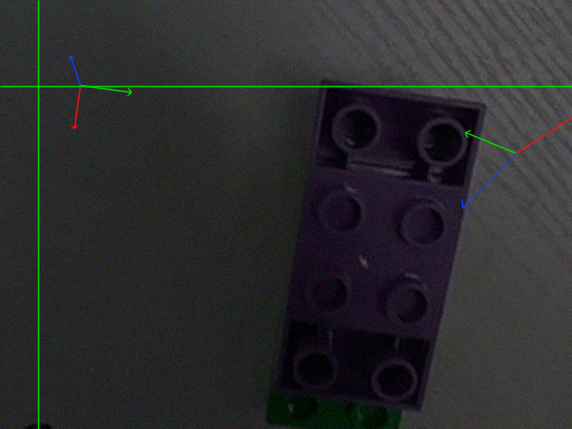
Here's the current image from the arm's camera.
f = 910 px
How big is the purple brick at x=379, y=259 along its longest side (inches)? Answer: 2.5 inches
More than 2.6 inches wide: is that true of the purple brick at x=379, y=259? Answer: no
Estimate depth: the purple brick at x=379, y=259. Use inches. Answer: 7.1 inches
